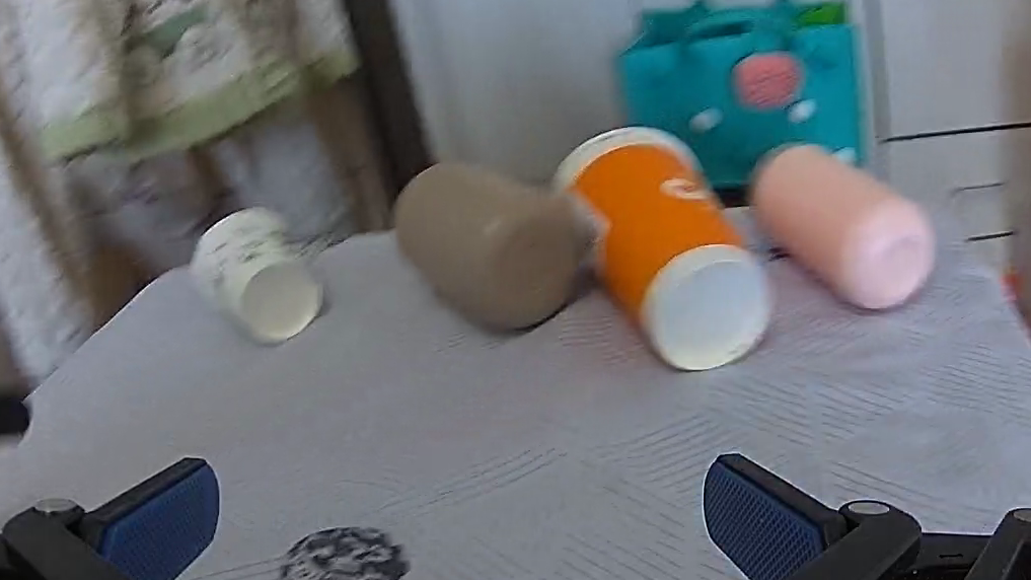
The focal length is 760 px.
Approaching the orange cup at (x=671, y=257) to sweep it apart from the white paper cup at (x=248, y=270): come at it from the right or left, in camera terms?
left
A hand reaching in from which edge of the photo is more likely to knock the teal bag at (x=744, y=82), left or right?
right
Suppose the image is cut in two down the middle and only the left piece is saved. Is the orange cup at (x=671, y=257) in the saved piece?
no
